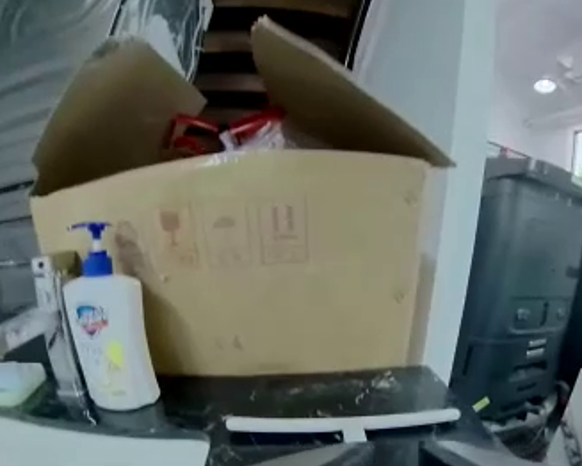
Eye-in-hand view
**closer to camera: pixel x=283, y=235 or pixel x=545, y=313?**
pixel x=283, y=235

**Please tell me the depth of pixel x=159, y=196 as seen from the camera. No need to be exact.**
31 cm

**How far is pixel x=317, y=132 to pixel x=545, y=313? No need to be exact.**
91 cm

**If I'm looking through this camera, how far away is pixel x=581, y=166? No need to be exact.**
320 cm

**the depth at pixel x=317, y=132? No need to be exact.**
55 cm

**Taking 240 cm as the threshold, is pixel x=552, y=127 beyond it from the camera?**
yes

